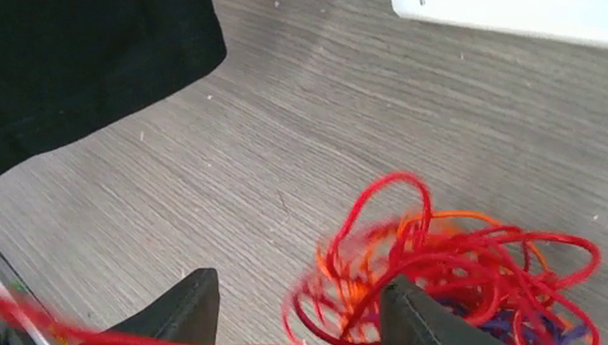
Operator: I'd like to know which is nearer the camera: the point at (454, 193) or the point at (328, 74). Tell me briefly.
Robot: Closer: the point at (454, 193)
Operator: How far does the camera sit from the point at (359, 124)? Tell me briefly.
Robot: Close to 29.8 cm.
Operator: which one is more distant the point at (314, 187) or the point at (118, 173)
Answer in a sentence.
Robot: The point at (118, 173) is the more distant one.
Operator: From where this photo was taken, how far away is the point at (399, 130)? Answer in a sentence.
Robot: Its depth is about 28.3 cm.
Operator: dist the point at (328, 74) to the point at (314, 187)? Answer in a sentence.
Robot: It's about 6.4 cm.
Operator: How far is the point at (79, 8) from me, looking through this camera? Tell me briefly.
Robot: 22.6 cm from the camera.
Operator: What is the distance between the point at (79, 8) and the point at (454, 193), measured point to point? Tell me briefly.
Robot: roughly 18.1 cm
